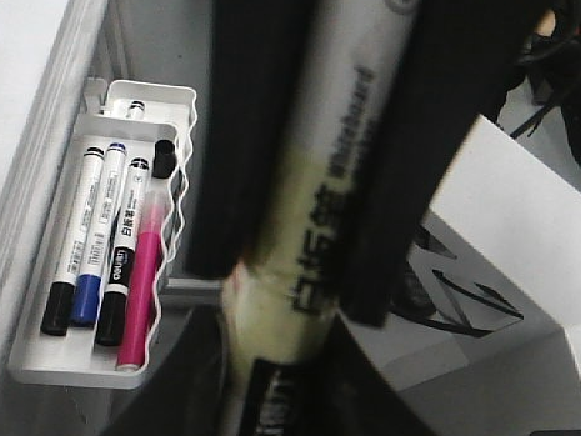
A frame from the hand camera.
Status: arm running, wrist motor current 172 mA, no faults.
**Camera-to-marker located at 344,154 range? In inches, please.**
3

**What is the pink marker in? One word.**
Tray

**depth from camera for point 34,372
In inches, please.**
14

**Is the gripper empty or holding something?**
Holding a marker

**Is point 231,292 nearer the camera than point 484,191, or is it the reverse?**
point 231,292

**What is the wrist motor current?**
172 mA

**Compute the norm of the vector from the marker located at 344,154 to point 123,174. In inches, please.**
15

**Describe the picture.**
A gripper's dark fingers hold a whiteboard marker close to the camera, with a white tray of more markers behind it on the left.

